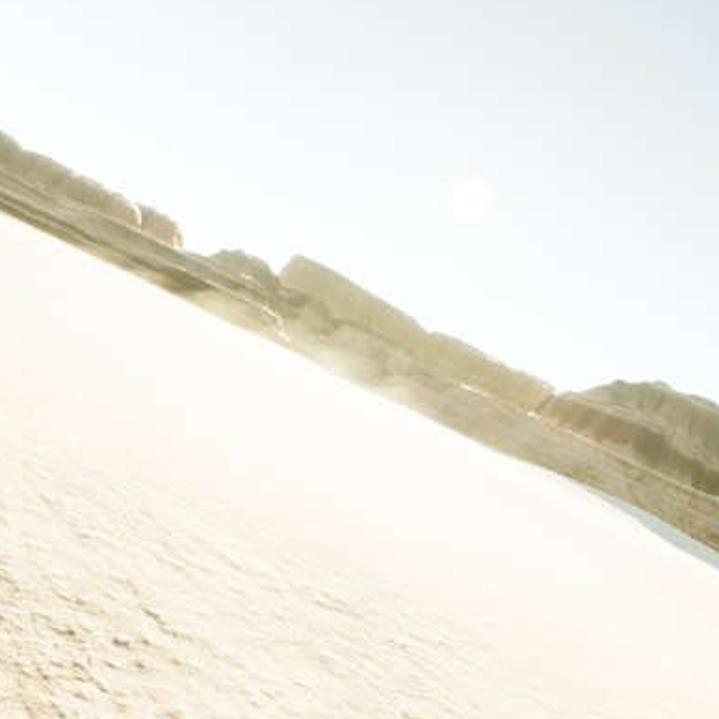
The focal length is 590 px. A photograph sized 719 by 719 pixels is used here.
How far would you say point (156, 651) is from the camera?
12.7 ft

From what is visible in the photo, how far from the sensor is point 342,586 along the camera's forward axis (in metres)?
6.55

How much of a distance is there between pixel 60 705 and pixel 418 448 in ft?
93.3

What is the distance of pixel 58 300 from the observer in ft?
68.8

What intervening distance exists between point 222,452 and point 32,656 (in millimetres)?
6882

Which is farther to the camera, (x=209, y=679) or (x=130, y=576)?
(x=130, y=576)

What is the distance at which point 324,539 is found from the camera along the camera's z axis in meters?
7.94

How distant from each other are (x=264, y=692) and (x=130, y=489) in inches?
131

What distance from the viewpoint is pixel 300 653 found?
467 cm

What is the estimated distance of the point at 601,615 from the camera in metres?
11.2

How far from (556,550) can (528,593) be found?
774 cm

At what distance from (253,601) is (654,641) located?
31.7 ft

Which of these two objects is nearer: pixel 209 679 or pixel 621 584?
pixel 209 679

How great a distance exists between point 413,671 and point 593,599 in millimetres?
9046

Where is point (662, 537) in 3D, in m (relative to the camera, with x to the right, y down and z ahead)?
(34.79, 20.73, 65.47)

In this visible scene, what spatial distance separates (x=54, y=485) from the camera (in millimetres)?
5752

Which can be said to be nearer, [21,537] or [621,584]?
[21,537]

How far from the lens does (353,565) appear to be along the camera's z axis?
24.4 ft

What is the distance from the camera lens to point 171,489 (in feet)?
23.5

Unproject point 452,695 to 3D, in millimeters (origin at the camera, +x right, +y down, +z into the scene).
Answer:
(845, 3057, 5107)

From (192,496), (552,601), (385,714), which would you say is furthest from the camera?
(552,601)

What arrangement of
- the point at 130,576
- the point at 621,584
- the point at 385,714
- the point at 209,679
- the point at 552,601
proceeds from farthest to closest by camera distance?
the point at 621,584, the point at 552,601, the point at 130,576, the point at 385,714, the point at 209,679

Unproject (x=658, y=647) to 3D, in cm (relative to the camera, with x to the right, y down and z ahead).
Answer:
(577, 558, 1082)
